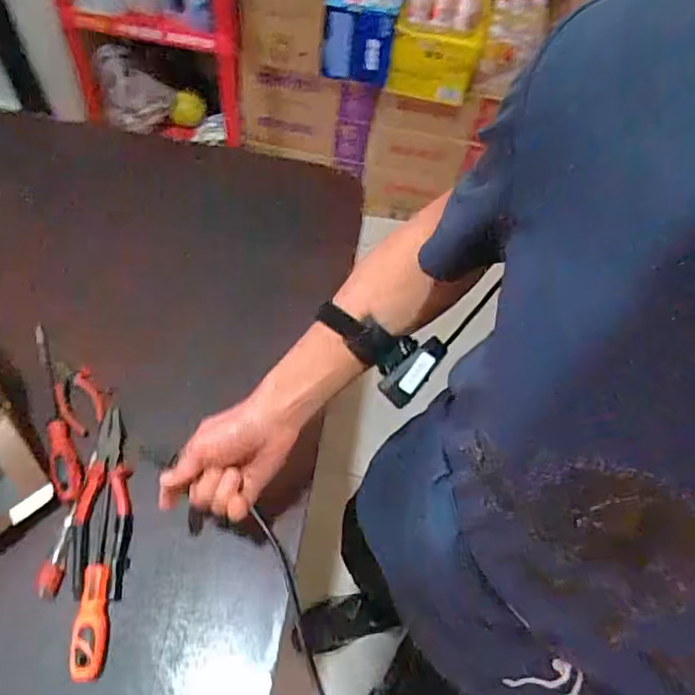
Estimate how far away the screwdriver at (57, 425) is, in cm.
73.2
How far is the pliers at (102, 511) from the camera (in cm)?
69.7
